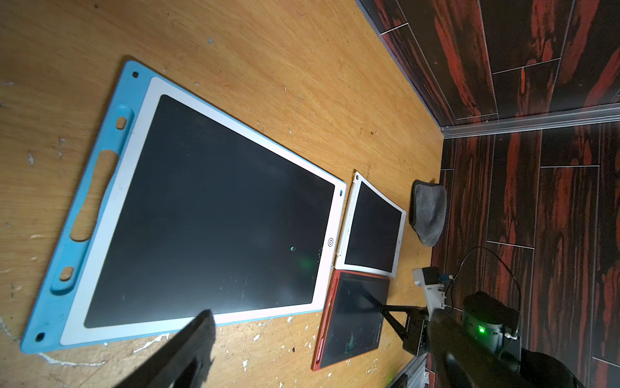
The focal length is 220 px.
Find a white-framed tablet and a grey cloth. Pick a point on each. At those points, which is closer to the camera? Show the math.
White-framed tablet: at (373, 224), depth ≈ 44.7 cm
Grey cloth: at (427, 208), depth ≈ 63.3 cm
Depths: 44.7 < 63.3
Closer: white-framed tablet
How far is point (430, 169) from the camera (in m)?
0.732
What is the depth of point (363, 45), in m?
0.397
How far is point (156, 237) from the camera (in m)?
0.179
